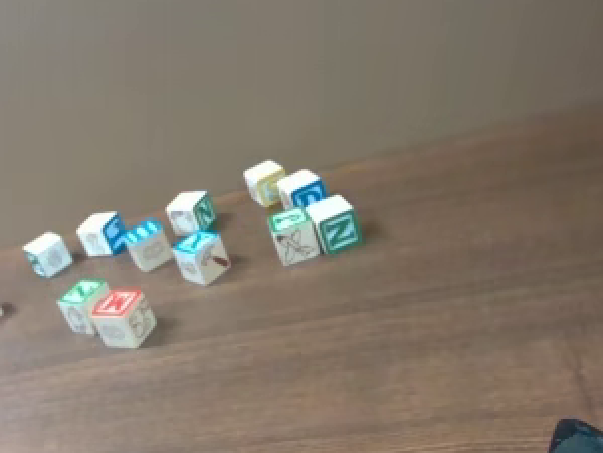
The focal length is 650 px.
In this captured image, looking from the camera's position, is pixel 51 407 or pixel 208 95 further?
pixel 208 95

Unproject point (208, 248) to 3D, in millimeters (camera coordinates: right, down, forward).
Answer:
(-73, 17, 498)

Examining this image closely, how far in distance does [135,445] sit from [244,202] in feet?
0.951

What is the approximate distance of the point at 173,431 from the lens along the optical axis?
37.1 centimetres

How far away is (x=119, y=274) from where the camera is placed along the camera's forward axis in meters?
0.557

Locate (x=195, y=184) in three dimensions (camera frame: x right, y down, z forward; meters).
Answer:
(-0.107, -0.043, 0.648)

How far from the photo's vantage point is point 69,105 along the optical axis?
610mm

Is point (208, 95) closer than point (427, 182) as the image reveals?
No

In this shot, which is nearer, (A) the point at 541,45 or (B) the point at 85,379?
(B) the point at 85,379

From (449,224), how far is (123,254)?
29.1cm

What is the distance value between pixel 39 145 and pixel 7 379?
10.32 inches

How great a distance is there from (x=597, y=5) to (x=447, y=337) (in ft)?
1.121

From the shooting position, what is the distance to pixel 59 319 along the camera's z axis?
0.519 meters

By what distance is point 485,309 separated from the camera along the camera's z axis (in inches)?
15.49

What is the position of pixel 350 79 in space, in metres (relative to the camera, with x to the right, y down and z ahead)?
(0.043, -0.132, 0.593)

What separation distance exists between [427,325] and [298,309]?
9.0 cm

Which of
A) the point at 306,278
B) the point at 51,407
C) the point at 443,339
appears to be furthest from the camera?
the point at 306,278

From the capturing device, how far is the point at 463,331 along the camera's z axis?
38.2 centimetres

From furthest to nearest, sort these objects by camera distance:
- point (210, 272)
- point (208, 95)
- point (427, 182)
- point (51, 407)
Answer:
1. point (208, 95)
2. point (427, 182)
3. point (210, 272)
4. point (51, 407)

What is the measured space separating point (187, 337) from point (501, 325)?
204mm

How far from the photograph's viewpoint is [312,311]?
0.437 meters

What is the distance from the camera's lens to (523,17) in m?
0.564

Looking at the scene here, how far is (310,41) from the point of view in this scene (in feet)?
1.893
